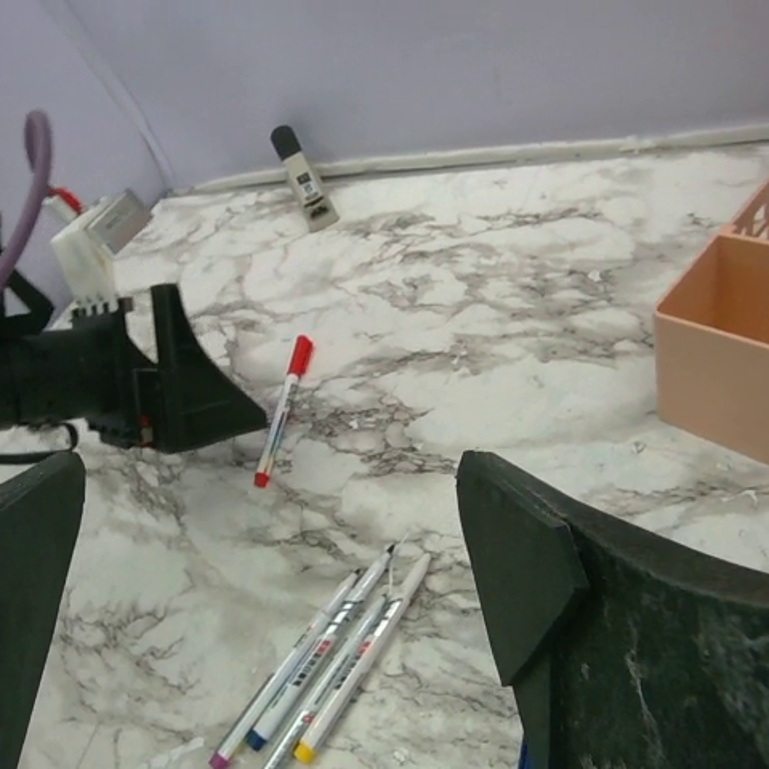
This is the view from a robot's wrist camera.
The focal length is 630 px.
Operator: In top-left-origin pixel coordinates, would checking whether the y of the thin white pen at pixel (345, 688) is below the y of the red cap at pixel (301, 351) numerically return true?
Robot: No
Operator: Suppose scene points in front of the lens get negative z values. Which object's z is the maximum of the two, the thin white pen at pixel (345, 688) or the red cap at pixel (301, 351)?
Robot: The thin white pen
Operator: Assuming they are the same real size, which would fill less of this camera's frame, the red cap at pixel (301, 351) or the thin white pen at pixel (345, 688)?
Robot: The red cap
